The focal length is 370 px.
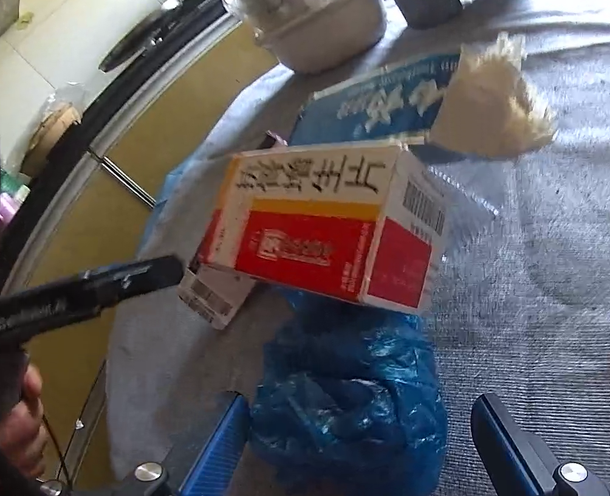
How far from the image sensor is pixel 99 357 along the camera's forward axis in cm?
54.9

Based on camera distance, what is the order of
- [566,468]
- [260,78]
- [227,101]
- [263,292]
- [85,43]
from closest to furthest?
1. [566,468]
2. [263,292]
3. [260,78]
4. [227,101]
5. [85,43]

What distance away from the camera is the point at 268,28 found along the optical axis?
15.78 inches

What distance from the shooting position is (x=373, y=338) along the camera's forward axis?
0.327 ft

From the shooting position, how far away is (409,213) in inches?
4.03

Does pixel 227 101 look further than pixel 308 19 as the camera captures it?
Yes

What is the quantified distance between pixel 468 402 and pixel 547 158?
13.6 cm

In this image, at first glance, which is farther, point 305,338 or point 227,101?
point 227,101

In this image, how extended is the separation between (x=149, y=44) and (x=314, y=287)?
74.7cm

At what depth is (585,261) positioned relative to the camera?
125 mm

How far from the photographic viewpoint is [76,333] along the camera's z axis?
1.704 feet

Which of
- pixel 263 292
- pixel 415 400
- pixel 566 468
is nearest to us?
pixel 566 468

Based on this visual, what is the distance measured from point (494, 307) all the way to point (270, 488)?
0.134m

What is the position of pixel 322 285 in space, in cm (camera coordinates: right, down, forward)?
(0.5, 1.0, 10.3)

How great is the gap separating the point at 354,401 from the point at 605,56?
11.50 inches

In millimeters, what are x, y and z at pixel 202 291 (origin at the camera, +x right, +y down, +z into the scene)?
(-67, 27, 235)

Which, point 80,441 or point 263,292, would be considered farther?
point 80,441

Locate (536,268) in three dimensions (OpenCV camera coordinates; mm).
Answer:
(99, 6, 138)

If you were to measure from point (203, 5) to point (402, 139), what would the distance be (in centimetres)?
71.0

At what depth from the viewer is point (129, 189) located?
555 millimetres

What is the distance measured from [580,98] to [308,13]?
28.9 cm

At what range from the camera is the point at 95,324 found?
542mm

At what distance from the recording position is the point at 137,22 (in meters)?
0.966
